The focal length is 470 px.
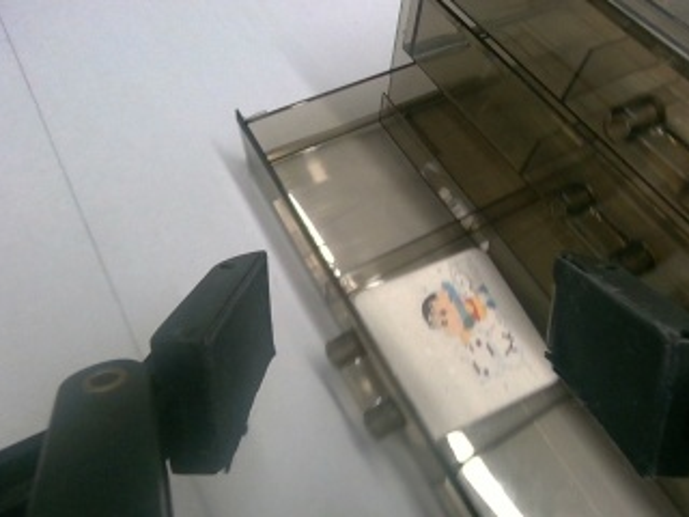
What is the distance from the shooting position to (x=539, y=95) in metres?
0.142

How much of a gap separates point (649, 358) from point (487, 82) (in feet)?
0.401

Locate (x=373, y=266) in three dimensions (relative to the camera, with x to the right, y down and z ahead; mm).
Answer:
(12, 3, 184)

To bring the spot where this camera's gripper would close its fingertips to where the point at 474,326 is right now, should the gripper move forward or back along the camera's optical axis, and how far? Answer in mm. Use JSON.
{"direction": "forward", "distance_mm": 53}

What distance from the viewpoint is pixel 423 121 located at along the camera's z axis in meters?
0.210

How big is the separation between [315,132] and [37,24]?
0.166m

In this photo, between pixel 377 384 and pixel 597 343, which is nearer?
pixel 597 343

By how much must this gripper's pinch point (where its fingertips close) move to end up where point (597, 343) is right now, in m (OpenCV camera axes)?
(0.027, 0.008, -0.037)

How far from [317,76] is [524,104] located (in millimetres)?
125

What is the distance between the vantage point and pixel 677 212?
0.114m

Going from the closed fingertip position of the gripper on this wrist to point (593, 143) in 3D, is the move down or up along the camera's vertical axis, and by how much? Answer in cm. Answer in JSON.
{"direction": "up", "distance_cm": 3.9}

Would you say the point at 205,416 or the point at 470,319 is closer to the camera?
the point at 205,416

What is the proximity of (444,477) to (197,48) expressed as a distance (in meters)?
0.232

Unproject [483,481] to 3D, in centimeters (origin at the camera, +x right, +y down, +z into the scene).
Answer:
(4.5, 7.2, 14.7)

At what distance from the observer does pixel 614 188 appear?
0.422 feet

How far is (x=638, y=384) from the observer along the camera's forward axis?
6.6cm

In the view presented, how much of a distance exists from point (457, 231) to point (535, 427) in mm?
79

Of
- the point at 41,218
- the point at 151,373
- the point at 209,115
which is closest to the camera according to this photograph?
the point at 151,373

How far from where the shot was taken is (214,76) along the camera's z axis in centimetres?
23.7

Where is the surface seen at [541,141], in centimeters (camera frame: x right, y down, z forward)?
(6.4, -3.8, 14.8)

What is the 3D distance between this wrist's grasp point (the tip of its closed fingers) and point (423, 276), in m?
0.065

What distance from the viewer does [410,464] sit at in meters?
0.150

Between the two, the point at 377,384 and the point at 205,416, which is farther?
the point at 377,384

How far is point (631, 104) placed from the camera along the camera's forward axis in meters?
0.111

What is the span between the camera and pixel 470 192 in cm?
19.9

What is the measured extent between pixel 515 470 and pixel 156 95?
0.727 feet

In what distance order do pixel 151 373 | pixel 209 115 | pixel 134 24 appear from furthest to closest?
pixel 134 24 → pixel 209 115 → pixel 151 373
